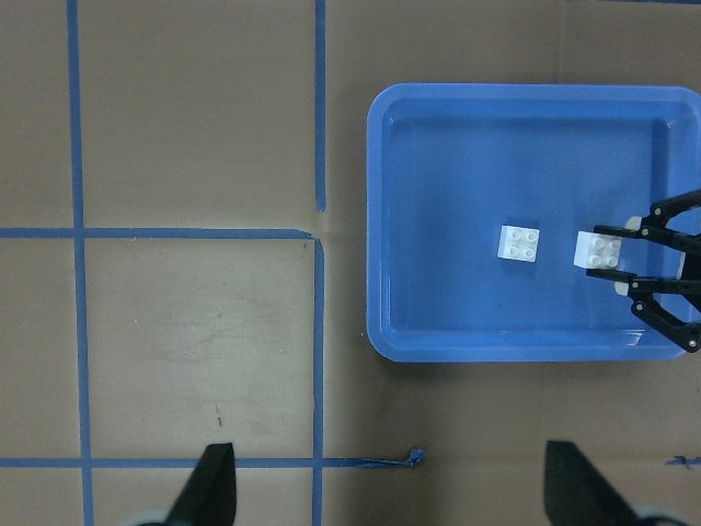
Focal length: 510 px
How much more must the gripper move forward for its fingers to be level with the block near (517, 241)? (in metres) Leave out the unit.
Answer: 0.351
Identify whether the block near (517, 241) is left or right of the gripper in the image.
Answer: right
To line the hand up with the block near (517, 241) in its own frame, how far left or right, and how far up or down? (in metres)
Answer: right: 0.147, then up: 0.042
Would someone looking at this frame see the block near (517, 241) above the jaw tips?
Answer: yes
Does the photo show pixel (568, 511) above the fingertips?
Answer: no
